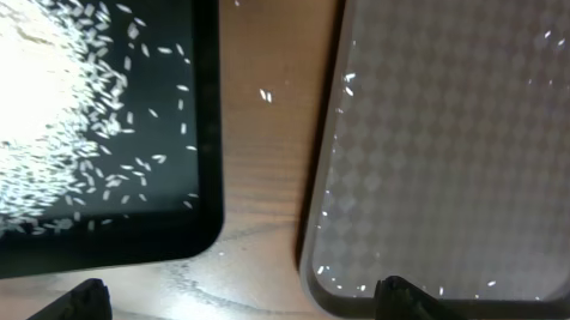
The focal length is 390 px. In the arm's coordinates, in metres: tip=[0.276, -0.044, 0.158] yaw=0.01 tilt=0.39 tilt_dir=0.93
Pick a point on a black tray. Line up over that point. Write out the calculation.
Black tray: pixel (161, 230)
Going straight down, the gripper lands at: (177, 175)
Error right in the picture ≈ -0.012 m
Error up in the picture ≈ -0.036 m
Picture right, in the arm's axes = (cos(yaw), sin(yaw)) = (cos(0.01), sin(0.01)) = (1.000, 0.010)
Picture up, in the arm's axes = (-sin(yaw), cos(yaw)) = (-0.010, 1.000)
Move = error right * picture right + error up * picture up = -0.012 * (1.000, 0.010) + (-0.036) * (-0.010, 1.000) = (-0.012, -0.036) m
New position = tip + move = (0.276, -0.044) + (-0.012, -0.036) = (0.264, -0.080) m
Distance to move = sqrt((-0.012)^2 + (-0.036)^2) = 0.038 m
Lined up before the move (within 0.02 m)? 0.038 >= 0.02, so no
